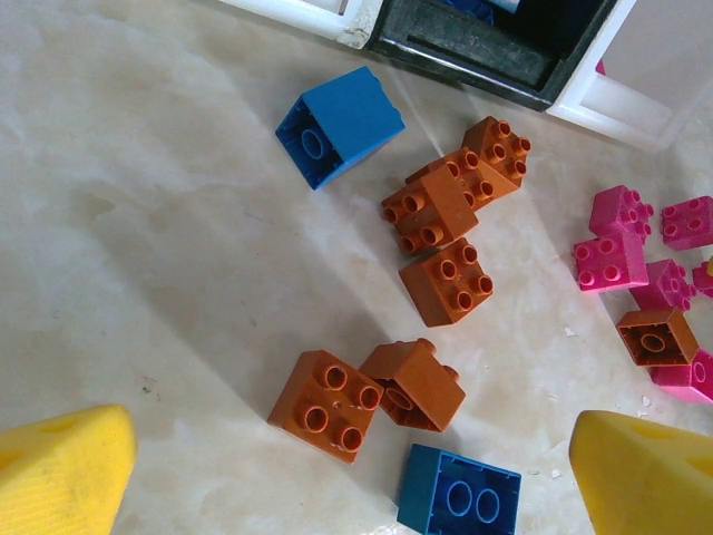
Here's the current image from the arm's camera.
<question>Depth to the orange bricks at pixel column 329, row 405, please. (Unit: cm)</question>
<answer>Somewhere near 16 cm.</answer>
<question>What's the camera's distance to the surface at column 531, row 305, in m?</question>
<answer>Its depth is about 0.25 m.</answer>
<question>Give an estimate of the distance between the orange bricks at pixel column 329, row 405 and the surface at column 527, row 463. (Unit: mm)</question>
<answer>129 mm</answer>
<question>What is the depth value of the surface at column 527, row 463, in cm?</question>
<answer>Close to 23 cm.</answer>
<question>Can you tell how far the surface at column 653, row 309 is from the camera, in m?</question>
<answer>Close to 0.28 m.</answer>
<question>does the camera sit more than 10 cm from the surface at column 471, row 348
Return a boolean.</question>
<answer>True</answer>
